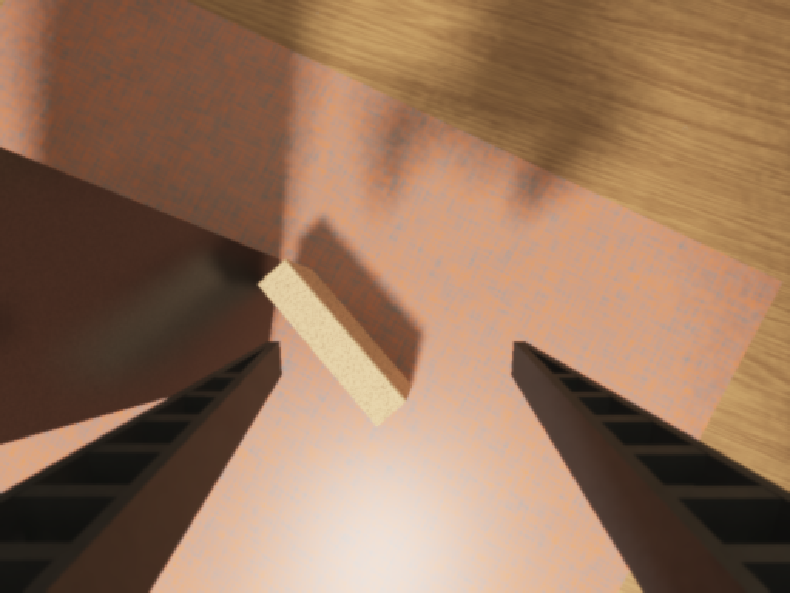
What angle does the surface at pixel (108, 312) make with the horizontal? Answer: approx. 90 deg
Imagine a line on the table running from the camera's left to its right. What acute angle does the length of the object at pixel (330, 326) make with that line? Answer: approx. 49 deg
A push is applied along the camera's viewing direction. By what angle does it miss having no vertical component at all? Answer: approx. 83 deg
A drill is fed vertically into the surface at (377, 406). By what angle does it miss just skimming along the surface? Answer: approx. 90 deg
